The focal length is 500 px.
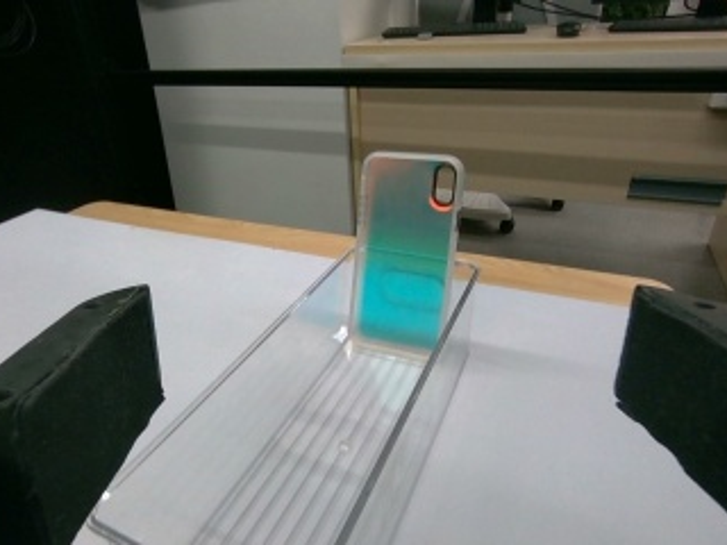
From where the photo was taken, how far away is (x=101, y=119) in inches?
59.26

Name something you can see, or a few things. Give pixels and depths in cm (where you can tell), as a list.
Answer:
- phone case (405,257): 36.5 cm
- clear tray (237,478)

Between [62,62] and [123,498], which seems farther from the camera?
[62,62]

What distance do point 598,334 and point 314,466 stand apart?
245 millimetres

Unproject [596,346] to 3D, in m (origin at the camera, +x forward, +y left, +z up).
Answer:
(0.380, -0.176, -0.056)

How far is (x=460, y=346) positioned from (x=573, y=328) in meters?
0.128

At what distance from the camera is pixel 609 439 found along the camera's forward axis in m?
0.302

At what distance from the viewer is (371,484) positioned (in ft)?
0.638

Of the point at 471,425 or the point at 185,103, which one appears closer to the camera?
the point at 471,425

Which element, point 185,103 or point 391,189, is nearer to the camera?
point 391,189

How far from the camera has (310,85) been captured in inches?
47.86

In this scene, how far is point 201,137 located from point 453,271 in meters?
1.673

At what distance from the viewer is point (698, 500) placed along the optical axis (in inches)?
10.41

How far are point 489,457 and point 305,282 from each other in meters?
0.249

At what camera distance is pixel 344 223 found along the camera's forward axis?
1.750 metres

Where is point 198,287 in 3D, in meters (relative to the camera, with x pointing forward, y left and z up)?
(0.482, 0.163, -0.015)

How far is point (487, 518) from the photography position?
10.18 inches

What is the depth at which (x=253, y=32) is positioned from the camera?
1514 mm
